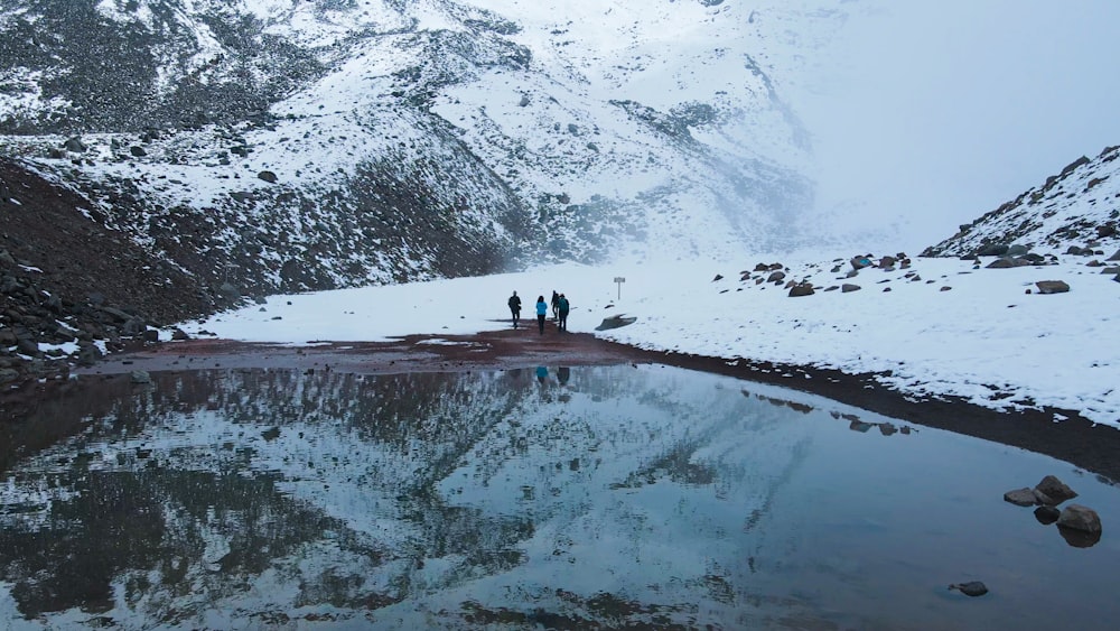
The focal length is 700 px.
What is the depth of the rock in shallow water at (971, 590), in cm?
618.2
